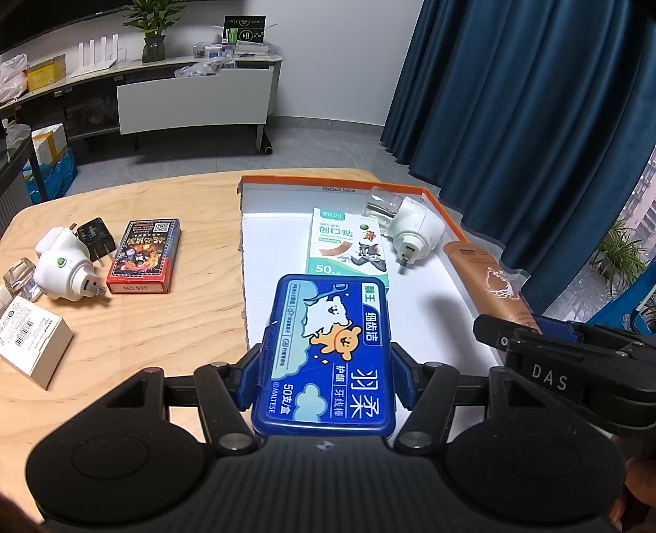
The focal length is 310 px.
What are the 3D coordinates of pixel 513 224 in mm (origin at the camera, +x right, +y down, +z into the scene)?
(735, -224, 1038)

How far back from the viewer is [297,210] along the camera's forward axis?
13.59 inches

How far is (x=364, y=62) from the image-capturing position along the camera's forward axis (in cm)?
136.4

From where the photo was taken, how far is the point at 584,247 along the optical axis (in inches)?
27.08

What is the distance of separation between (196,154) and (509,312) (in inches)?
54.32

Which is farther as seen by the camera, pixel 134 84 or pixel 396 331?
pixel 134 84

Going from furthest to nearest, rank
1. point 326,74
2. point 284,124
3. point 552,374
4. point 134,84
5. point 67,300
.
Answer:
point 284,124, point 326,74, point 134,84, point 67,300, point 552,374

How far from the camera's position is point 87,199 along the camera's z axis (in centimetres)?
31.1

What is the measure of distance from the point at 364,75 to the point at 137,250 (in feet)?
5.493

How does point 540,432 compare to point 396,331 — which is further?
point 396,331

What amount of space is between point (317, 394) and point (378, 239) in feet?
0.671

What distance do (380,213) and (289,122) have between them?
59.92 inches

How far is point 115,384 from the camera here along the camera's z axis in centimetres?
17.7

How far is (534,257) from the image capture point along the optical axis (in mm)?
970

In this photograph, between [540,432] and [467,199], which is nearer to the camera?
[540,432]

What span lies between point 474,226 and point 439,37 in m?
0.927

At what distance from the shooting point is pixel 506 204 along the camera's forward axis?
3.422 feet

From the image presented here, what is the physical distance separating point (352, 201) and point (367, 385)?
266mm

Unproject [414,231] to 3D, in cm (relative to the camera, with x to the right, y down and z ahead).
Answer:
(8.8, -5.0, 30.1)

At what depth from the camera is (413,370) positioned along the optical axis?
11.1 centimetres

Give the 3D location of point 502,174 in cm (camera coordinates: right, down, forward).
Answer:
(66.3, -40.1, 97.6)

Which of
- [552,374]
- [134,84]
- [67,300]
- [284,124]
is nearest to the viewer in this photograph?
[552,374]

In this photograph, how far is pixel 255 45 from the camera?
1060 mm
